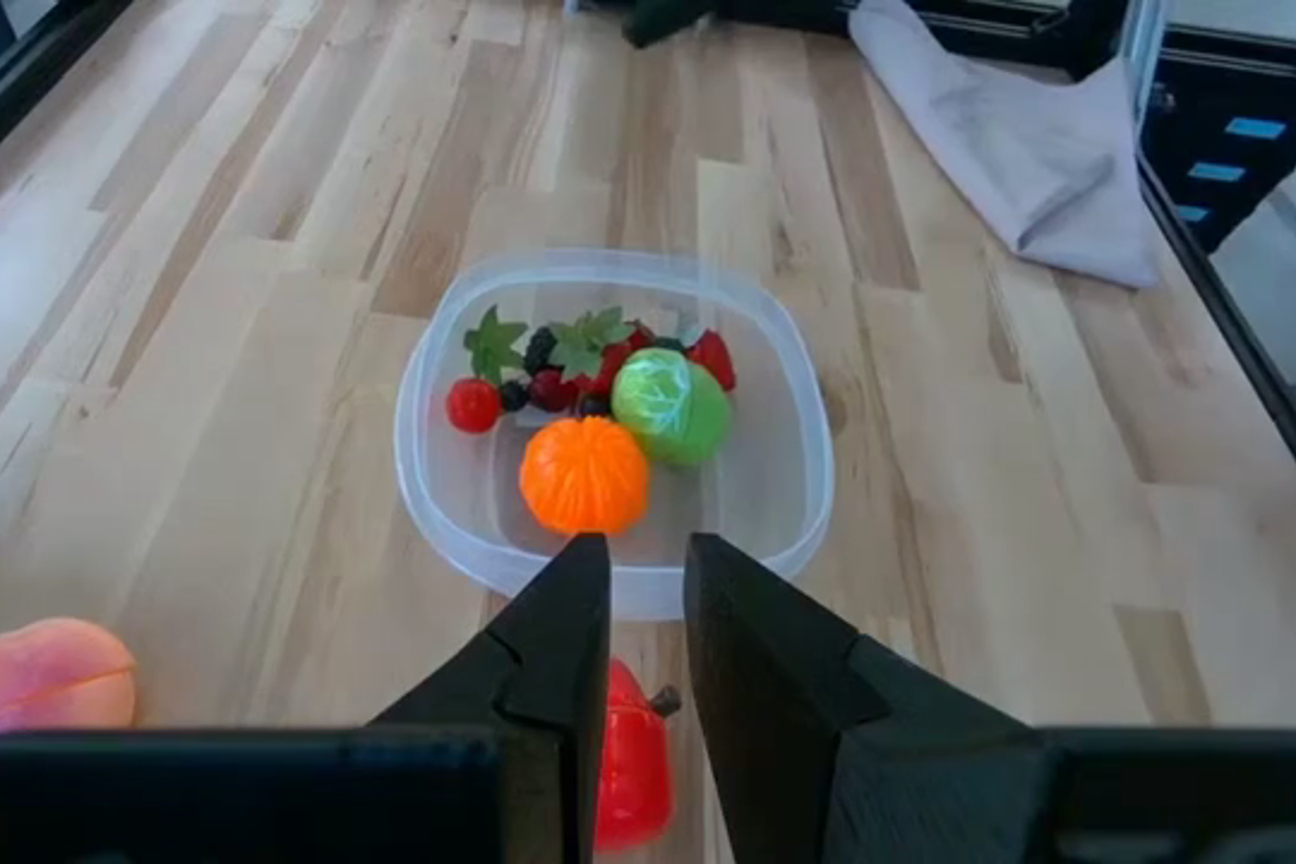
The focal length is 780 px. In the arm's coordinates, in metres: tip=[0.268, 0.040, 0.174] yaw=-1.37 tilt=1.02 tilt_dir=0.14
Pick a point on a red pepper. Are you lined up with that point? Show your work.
Red pepper: at (627, 745)
Where the gripper would land if lowered vertically: (566, 851)
Offset right in the image ≈ 0.016 m
Offset up in the image ≈ 0.023 m
Image right, in the arm's axes = (cos(yaw), sin(yaw)) = (cos(-1.37), sin(-1.37)) = (0.199, -0.980)
Image up, in the arm's axes = (-sin(yaw), cos(yaw)) = (0.980, 0.199)
Move = offset right × image right + offset up × image up = 0.016 × (0.199, -0.980) + 0.023 × (0.980, 0.199) = (0.026, -0.011) m
Goal = tip + move = (0.268, 0.040) + (0.026, -0.011) = (0.294, 0.029) m
Length of the move = √(0.026² + (-0.011)²) = 0.028 m
Lined up (within 0.02 m)? 0.028 ≥ 0.02, so no
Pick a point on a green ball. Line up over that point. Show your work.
Green ball: at (673, 402)
Where the gripper would land if lowered vertically: (566, 851)
Offset right in the image ≈ 0.037 m
Offset up in the image ≈ 0.157 m
Image right, in the arm's axes = (cos(yaw), sin(yaw)) = (cos(-1.37), sin(-1.37)) = (0.199, -0.980)
Image up, in the arm's axes = (-sin(yaw), cos(yaw)) = (0.980, 0.199)
Move = offset right × image right + offset up × image up = 0.037 × (0.199, -0.980) + 0.157 × (0.980, 0.199) = (0.161, -0.005) m
Goal = tip + move = (0.268, 0.040) + (0.161, -0.005) = (0.429, 0.035) m
Length of the move = √(0.161² + (-0.005)²) = 0.161 m
Lined up to begin with (within 0.02 m)? 0.161 ≥ 0.02, so no
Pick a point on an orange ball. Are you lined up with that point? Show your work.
Orange ball: at (584, 476)
Where the gripper would land if lowered vertically: (566, 851)
Offset right in the image ≈ 0.001 m
Offset up in the image ≈ 0.125 m
Image right, in the arm's axes = (cos(yaw), sin(yaw)) = (cos(-1.37), sin(-1.37)) = (0.199, -0.980)
Image up, in the arm's axes = (-sin(yaw), cos(yaw)) = (0.980, 0.199)
Move = offset right × image right + offset up × image up = 0.001 × (0.199, -0.980) + 0.125 × (0.980, 0.199) = (0.123, 0.024) m
Goal = tip + move = (0.268, 0.040) + (0.123, 0.024) = (0.391, 0.064) m
Length of the move = √(0.123² + 0.024²) = 0.125 m
Lined up (within 0.02 m)? 0.125 ≥ 0.02, so no
